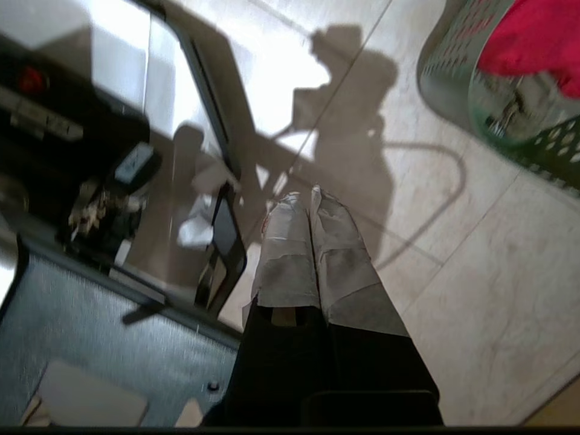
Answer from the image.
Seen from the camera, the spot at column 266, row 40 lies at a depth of 618 millimeters.
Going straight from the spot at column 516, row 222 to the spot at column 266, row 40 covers 534 millimeters.
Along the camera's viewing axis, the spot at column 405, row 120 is 647 millimeters out.
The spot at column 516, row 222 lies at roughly 704 millimeters from the camera.
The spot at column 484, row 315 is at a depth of 761 millimeters.
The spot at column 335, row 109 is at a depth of 644 millimeters.
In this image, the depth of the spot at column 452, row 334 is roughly 775 millimeters.
